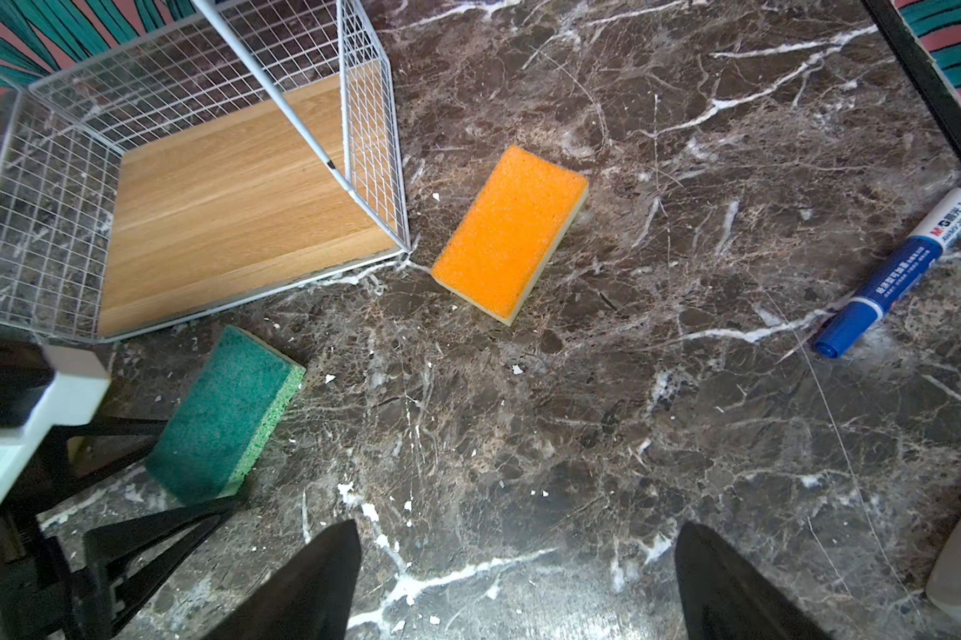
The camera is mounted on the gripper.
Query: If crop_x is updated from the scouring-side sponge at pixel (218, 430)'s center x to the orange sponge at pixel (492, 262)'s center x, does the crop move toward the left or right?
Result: Right.
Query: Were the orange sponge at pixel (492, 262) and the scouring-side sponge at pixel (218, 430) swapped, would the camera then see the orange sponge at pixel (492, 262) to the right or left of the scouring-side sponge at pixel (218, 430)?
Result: Left.
